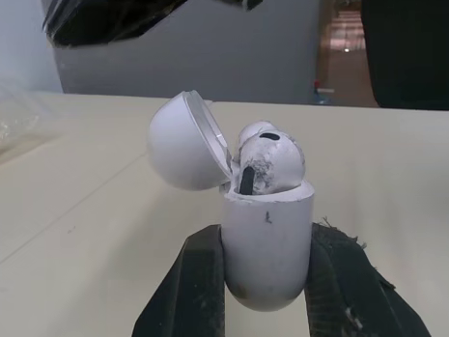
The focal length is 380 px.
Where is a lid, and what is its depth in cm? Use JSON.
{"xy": [187, 145], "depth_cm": 8.3}
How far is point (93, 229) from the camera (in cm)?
31.4
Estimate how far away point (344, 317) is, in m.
0.065
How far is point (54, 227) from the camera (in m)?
0.320
